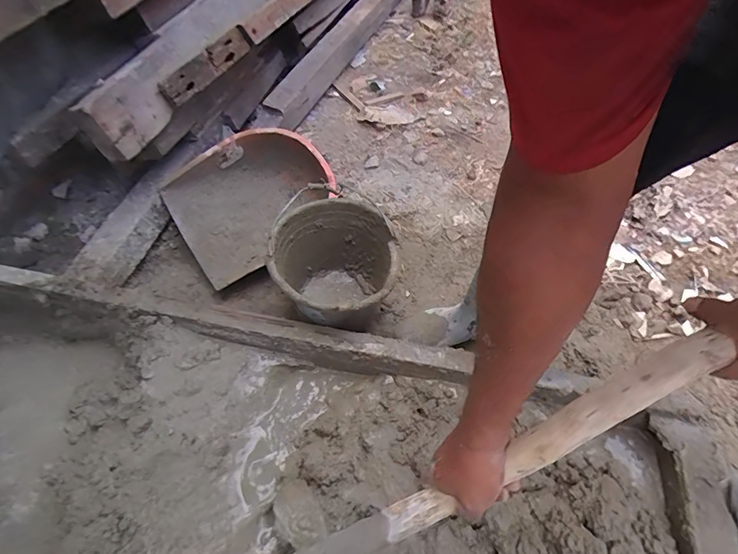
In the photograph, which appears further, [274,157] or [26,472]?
[274,157]

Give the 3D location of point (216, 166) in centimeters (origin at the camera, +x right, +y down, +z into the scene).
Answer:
(-43.4, -31.3, 123.7)

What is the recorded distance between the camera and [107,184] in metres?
1.294

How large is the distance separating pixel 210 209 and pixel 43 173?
502 millimetres

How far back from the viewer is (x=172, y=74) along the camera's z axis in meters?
1.133

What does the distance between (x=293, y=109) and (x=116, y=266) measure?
752mm

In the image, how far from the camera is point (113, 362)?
0.991m

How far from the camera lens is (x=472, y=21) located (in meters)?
2.048

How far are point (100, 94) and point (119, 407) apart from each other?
708 mm

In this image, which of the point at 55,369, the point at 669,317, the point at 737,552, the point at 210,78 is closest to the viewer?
the point at 737,552

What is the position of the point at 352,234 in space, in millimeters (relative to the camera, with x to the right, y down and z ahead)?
(-39, -103, 1046)

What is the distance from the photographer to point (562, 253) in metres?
0.336

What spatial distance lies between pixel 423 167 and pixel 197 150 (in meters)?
0.712

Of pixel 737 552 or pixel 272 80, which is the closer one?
pixel 737 552

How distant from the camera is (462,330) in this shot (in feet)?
3.124

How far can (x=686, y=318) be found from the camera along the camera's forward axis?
108.0 centimetres

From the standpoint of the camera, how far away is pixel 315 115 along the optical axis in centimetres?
157.6

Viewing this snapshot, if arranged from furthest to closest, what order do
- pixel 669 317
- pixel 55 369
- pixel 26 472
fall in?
pixel 669 317 > pixel 55 369 > pixel 26 472

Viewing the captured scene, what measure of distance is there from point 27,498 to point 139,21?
119.3 cm

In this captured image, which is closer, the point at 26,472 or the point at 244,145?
the point at 26,472

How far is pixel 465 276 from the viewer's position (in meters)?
1.152

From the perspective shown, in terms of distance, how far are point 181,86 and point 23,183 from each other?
53.8cm

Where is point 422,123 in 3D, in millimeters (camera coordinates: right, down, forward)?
(195, -560, 1589)
